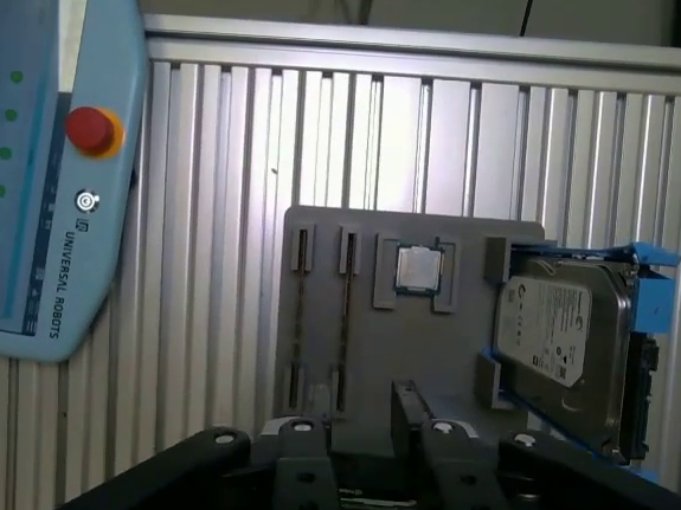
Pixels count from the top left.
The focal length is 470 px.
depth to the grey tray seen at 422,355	36.9 cm
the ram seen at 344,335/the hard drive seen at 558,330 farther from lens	The ram
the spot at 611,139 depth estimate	38.1 cm
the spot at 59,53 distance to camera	32.4 cm
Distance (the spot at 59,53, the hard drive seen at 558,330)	38.0 cm
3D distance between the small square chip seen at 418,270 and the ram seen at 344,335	7.6 cm
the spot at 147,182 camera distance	36.2 cm
